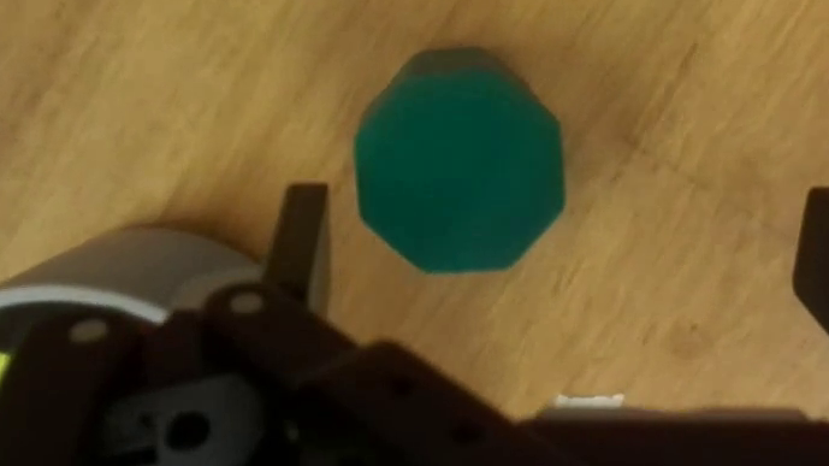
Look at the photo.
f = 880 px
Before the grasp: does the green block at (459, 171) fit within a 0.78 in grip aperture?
No
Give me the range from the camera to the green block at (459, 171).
155 mm
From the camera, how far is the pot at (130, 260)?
171 mm
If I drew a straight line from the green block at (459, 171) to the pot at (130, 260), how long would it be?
67 mm
